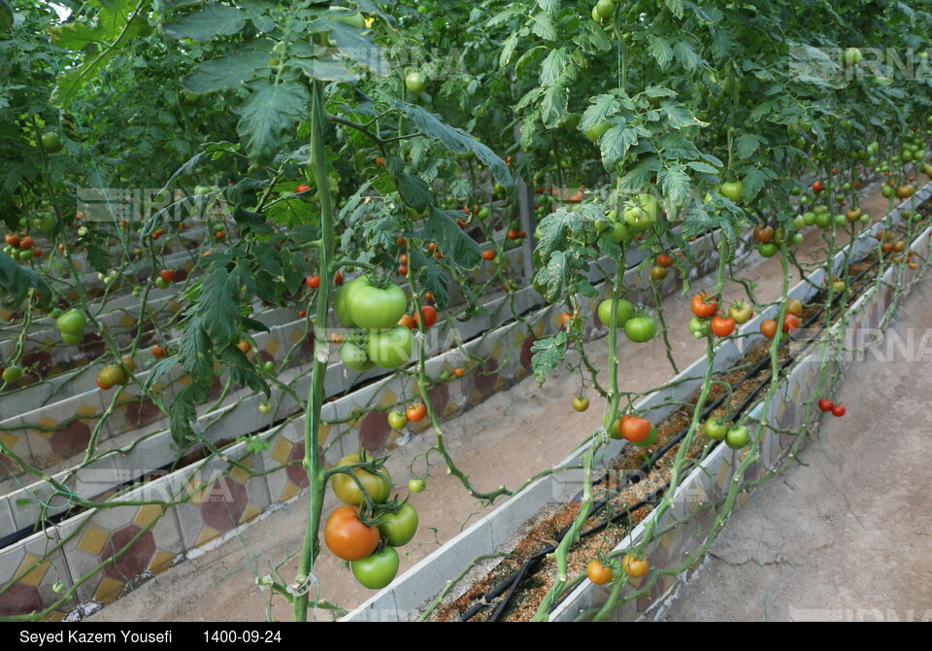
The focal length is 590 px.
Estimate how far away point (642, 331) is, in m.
1.966
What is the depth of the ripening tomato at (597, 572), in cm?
186.3
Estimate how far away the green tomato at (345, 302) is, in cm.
93.1
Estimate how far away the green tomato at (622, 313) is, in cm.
201.5
